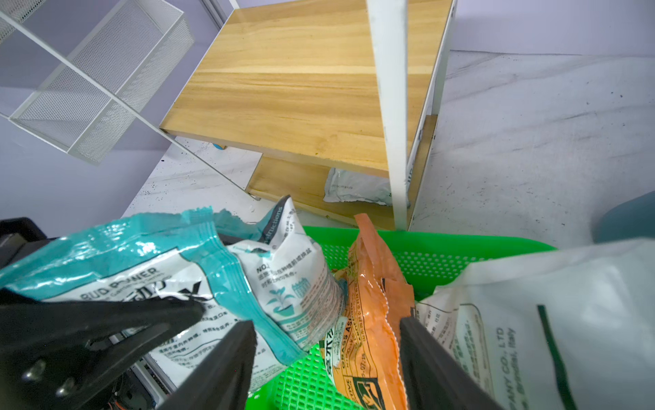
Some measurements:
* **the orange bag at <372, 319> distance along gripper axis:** 5.9cm
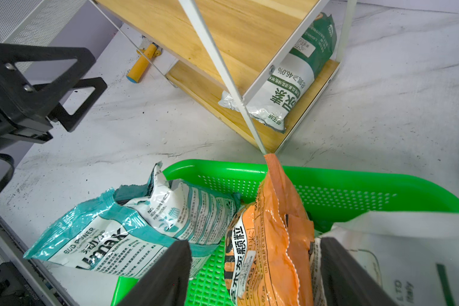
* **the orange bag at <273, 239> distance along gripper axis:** 5.4cm
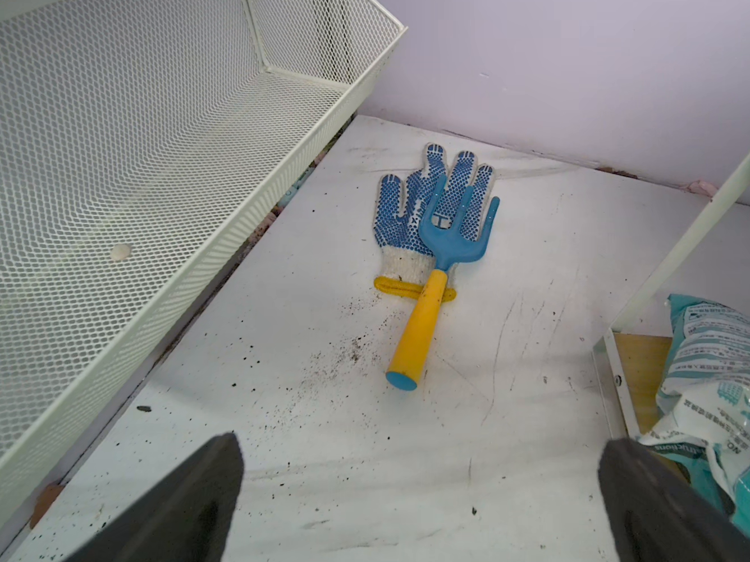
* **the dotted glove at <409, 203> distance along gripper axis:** 32.8cm
